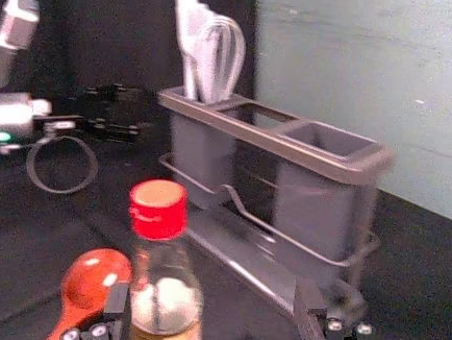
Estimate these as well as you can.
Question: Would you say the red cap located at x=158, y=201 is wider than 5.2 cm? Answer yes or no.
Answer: No.

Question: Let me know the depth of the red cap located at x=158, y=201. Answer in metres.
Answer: About 0.222 m.

